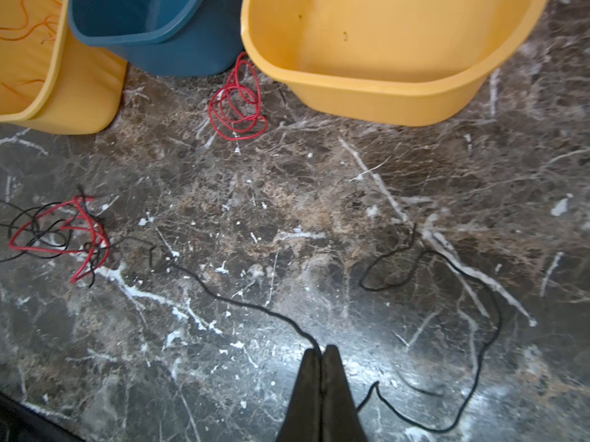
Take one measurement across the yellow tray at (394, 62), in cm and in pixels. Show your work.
True span ≈ 12.9 cm
Opposite edges: (254, 62), (502, 62)
Span in the image = 502 − 254 = 248 px
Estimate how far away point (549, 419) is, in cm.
14.2
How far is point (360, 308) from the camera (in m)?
0.18
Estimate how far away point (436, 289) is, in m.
0.17
